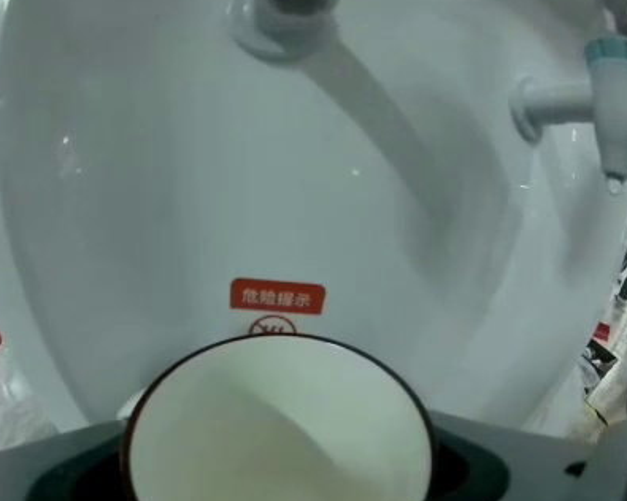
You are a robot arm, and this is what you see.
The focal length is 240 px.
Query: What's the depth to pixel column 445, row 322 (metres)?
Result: 0.104 metres
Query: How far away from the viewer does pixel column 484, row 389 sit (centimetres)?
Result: 11.9 centimetres
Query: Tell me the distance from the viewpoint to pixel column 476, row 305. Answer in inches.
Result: 4.1 inches
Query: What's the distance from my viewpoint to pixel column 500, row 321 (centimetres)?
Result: 10.8 centimetres
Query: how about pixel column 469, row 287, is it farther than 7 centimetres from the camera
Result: yes
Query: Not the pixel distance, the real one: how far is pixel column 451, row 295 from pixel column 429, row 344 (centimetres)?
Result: 2.5 centimetres
